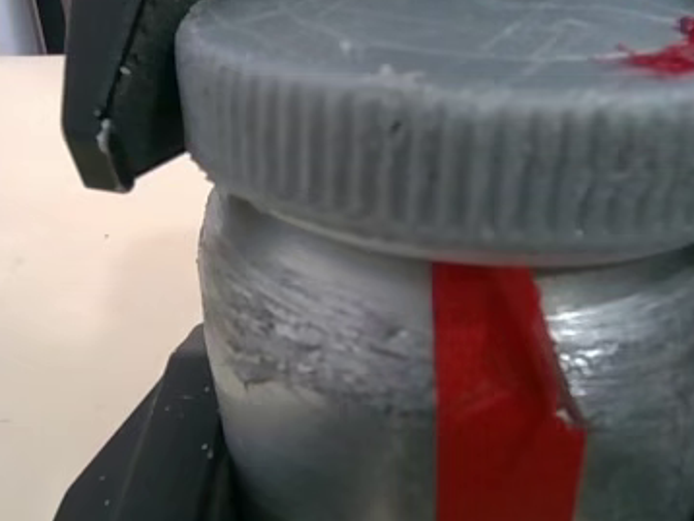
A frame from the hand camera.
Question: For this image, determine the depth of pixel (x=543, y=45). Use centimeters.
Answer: Along the camera's viewing axis, pixel (x=543, y=45) is 5.8 centimetres out.

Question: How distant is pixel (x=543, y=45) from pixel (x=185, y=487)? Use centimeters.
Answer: In the real scene, pixel (x=185, y=487) and pixel (x=543, y=45) are separated by 4.5 centimetres, point to point.

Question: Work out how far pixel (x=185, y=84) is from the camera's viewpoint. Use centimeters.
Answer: Measured from the camera, pixel (x=185, y=84) is 5.9 centimetres away.

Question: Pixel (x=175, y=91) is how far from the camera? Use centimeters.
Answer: The z-distance from the camera to pixel (x=175, y=91) is 6.5 centimetres.

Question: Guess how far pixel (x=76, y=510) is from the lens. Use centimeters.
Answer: Pixel (x=76, y=510) lies at roughly 6.3 centimetres from the camera.

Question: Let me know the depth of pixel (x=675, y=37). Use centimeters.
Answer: The scene depth at pixel (x=675, y=37) is 6.1 centimetres.

